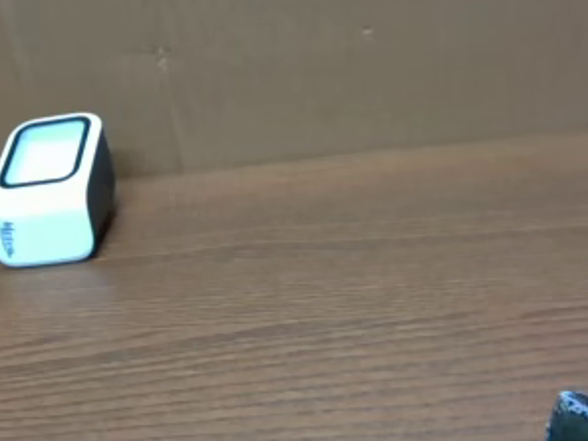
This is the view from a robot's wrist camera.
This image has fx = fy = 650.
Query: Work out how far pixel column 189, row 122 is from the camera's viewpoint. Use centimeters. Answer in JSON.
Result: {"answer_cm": 62.4}
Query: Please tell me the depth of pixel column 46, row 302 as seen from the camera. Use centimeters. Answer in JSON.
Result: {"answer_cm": 46.8}
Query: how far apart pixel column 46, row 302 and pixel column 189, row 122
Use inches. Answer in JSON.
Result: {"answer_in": 9.3}
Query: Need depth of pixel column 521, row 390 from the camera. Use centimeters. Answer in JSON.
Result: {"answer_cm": 34.1}
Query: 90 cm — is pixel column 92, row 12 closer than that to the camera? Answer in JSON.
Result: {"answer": true}
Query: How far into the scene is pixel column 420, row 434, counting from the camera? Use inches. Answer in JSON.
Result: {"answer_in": 12.8}
